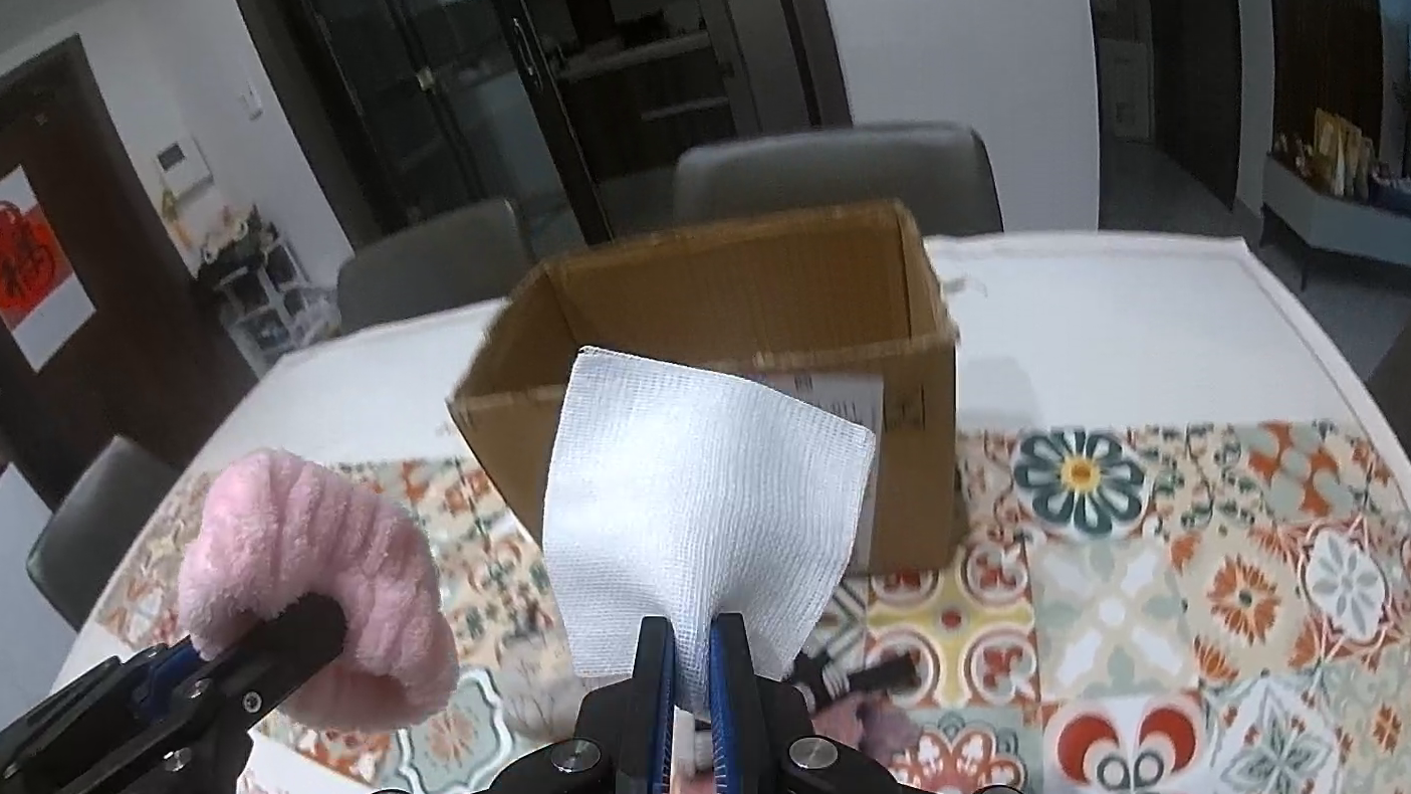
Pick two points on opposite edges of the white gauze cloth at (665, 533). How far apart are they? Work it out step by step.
Actual size ≈ 6.6 cm
Opposite edges: (545, 507), (842, 573)
Size in the image = √((842 − 545)² + (573 − 507)²) = 304 px
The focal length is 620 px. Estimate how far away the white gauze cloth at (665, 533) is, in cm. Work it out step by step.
Distance from the camera = focal length × actual size ÷ size in the image = 620 × 6.6 ÷ 304 = 13.5 cm
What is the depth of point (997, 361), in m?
0.422
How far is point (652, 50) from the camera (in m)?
2.724
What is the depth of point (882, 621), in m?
0.307
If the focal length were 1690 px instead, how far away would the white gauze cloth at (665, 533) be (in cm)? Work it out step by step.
Distance from the camera = focal length × actual size ÷ size in the image = 1690 × 6.6 ÷ 304 = 36.7 cm
